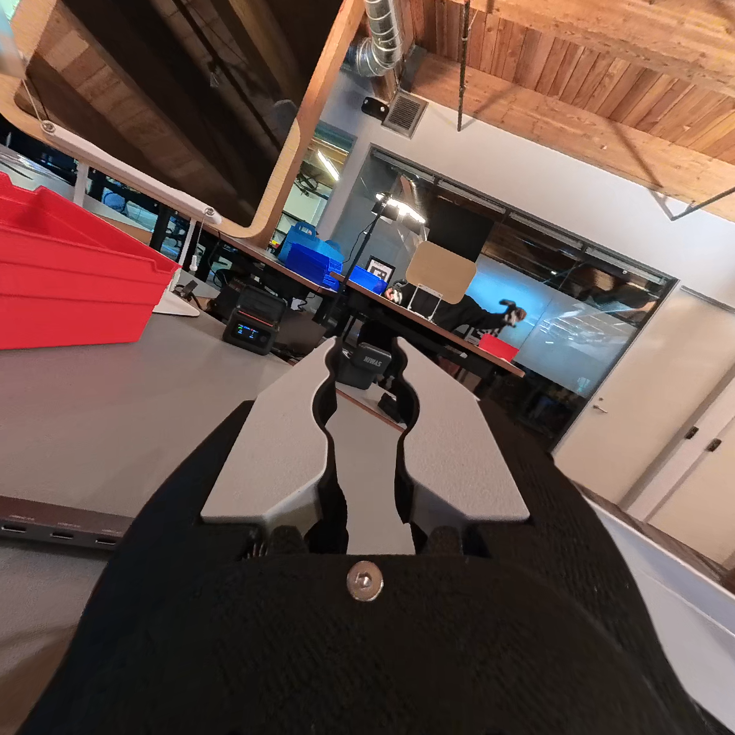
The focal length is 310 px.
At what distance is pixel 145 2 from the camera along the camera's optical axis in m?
0.418

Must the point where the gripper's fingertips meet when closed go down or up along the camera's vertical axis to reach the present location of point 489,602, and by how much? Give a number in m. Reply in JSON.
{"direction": "down", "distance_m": 0.050}

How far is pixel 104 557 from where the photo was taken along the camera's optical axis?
6.13 inches

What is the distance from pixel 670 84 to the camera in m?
2.514

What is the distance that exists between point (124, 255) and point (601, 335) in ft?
14.010

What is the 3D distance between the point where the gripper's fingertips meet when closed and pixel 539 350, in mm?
4031

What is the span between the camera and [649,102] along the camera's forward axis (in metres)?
2.725

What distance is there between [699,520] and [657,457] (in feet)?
2.612

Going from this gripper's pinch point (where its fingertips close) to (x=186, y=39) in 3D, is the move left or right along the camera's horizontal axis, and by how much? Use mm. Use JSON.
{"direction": "left", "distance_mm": 259}

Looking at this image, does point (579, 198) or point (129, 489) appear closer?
point (129, 489)

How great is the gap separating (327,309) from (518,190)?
2820 millimetres

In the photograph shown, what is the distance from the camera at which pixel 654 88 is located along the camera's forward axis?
8.537 ft

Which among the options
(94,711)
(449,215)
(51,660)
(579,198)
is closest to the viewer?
(94,711)

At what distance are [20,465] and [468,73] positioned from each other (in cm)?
471.3

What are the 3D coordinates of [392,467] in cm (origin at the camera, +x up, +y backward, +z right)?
(-12.4, -38.3, 3.1)

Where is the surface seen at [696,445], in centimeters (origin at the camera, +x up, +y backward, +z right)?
(-83.2, -329.4, 351.9)

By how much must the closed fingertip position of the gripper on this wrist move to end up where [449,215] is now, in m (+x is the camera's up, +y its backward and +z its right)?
(0.728, -1.349, 0.402)

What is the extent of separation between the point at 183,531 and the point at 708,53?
350.7cm

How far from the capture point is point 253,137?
490 mm

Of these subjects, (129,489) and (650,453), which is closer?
(129,489)

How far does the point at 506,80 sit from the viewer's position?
325.3cm

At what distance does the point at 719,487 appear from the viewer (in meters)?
3.325

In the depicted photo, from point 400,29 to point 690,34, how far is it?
1932 millimetres

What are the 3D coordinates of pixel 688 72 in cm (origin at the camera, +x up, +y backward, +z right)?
(193.2, -202.0, 210.5)

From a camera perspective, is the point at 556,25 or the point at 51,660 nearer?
the point at 51,660

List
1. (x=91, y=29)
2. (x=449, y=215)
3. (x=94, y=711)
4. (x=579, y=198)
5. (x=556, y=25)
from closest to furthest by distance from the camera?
(x=94, y=711) → (x=91, y=29) → (x=449, y=215) → (x=556, y=25) → (x=579, y=198)

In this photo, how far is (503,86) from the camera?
10.735ft
